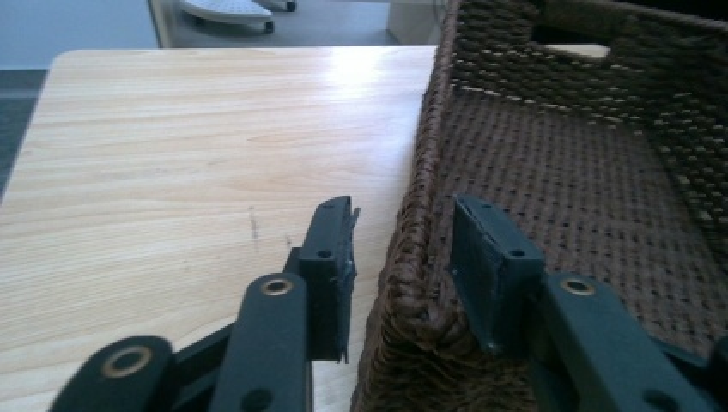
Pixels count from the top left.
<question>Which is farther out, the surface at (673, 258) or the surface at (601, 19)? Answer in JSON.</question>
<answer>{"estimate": "surface at (601, 19)"}</answer>
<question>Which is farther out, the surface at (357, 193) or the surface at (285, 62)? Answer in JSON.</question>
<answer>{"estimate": "surface at (285, 62)"}</answer>
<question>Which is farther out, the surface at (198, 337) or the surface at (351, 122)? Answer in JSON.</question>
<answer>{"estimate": "surface at (351, 122)"}</answer>
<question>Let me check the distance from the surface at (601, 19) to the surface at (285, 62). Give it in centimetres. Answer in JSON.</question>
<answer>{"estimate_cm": 32.5}</answer>
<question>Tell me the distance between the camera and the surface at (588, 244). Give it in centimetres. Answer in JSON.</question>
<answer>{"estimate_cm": 26.9}</answer>
